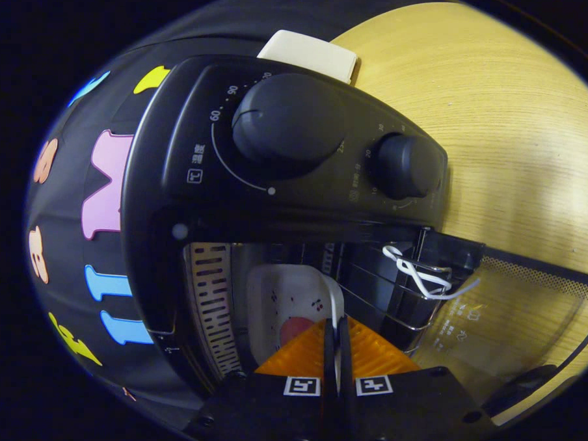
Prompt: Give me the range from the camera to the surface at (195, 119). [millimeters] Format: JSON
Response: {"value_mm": 56}

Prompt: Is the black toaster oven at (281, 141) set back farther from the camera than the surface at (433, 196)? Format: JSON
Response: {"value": false}

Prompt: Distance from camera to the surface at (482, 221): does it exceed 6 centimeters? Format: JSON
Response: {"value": true}

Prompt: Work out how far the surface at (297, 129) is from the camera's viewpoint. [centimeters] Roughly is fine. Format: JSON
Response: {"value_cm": 6}

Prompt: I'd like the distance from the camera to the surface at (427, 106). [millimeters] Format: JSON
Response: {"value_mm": 155}

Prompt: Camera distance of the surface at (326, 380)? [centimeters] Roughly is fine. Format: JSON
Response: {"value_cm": 6}

